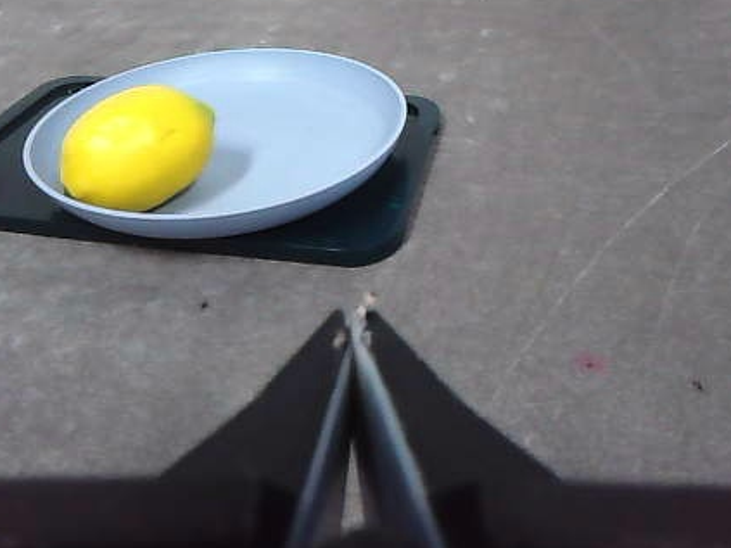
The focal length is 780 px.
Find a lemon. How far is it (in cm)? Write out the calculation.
Position in the image: (142, 142)
Edges: (63, 147), (211, 147)
Size in the image = 211 − 63 = 148 px
Physical size ≈ 6.7 cm
Depth = focal length × physical size / size in the image = 780 × 6.7 / 148 = 35.3 cm
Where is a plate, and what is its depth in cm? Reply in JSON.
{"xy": [311, 121], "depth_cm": 45.0}
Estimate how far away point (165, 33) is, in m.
0.618
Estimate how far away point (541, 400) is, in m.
0.279
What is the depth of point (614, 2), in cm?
62.1
